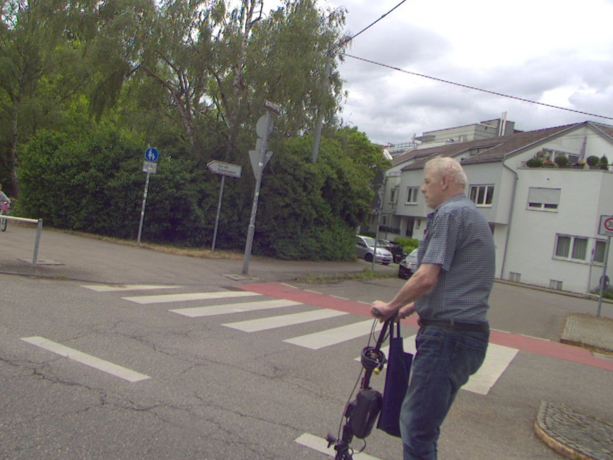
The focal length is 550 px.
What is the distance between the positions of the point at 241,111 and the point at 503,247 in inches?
687

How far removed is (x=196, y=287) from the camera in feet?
37.3

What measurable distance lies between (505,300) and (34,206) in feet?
66.0

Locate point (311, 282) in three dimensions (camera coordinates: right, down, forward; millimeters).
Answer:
(93, 1473, 16396)

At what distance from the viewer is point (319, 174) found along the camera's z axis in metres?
22.2

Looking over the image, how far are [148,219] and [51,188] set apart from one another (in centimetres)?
436

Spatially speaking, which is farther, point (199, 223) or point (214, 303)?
point (199, 223)

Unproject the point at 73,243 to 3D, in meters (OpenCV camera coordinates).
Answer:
(-6.53, 0.39, 14.71)

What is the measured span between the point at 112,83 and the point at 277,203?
8.48 metres

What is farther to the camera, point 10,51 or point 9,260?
point 10,51

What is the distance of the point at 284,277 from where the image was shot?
50.9 ft

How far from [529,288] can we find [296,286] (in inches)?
484

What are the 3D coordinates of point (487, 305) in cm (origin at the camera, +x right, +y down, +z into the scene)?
(79, 32, 260)

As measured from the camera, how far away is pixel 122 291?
373 inches

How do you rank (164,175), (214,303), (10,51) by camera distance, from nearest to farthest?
1. (214,303)
2. (164,175)
3. (10,51)

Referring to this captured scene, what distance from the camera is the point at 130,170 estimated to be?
17989 millimetres

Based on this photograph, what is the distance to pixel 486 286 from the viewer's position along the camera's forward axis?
8.60 feet

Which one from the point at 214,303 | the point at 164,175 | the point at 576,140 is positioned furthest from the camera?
the point at 576,140

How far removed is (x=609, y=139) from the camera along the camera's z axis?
124 ft

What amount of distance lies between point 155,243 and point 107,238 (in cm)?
162

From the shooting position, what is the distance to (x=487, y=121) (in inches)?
2698

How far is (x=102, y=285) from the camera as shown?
381 inches
